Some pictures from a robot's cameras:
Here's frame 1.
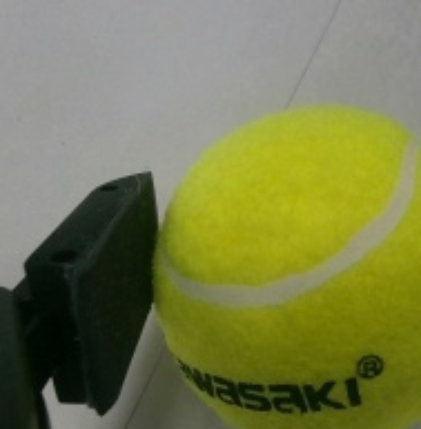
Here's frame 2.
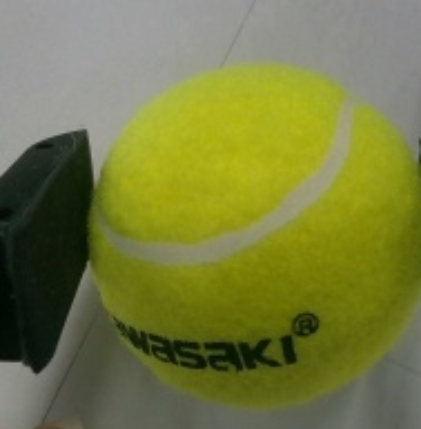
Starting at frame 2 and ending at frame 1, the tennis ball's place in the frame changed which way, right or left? right
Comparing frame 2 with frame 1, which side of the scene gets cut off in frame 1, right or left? right
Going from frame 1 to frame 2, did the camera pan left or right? right
